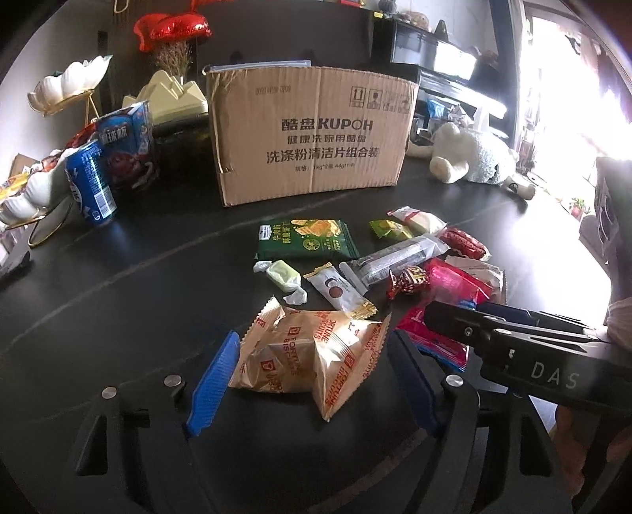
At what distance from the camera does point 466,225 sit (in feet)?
0.865

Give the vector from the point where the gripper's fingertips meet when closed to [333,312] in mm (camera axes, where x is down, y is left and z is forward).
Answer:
(-11, -11, 1)

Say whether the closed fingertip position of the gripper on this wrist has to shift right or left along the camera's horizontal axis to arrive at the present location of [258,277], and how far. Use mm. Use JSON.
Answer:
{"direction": "left", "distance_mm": 43}

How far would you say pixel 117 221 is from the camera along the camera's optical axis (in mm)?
238

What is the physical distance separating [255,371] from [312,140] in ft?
0.721

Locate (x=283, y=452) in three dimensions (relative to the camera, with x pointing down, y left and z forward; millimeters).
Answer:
(97, 16, 101)

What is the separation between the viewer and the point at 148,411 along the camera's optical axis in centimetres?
5.3

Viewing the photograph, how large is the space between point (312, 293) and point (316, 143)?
16.0cm

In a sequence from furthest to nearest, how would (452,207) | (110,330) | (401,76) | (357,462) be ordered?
1. (401,76)
2. (452,207)
3. (110,330)
4. (357,462)

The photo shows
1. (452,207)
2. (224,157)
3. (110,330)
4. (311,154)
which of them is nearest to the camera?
(110,330)

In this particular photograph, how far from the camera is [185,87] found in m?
0.321

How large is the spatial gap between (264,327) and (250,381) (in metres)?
0.038

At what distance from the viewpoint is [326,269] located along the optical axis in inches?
7.33

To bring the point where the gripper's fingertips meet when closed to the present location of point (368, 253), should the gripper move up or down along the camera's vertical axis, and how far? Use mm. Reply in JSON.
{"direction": "up", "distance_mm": 49}

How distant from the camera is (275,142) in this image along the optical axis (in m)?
0.217

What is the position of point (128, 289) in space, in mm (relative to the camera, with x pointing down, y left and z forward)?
(18, 162, 168)

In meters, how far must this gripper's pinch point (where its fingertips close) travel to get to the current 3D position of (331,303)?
0.042

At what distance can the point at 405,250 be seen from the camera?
0.195m

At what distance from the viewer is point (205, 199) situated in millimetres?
271

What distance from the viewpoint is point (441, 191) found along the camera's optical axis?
1.072 ft

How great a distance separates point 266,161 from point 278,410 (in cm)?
22.1

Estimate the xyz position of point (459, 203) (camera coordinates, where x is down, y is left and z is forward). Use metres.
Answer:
(-0.097, -0.218, 0.305)

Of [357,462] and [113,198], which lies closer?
[357,462]

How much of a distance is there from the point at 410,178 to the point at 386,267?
237 mm

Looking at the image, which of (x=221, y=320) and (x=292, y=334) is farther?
(x=221, y=320)

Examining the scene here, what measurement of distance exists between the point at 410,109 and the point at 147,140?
0.364m
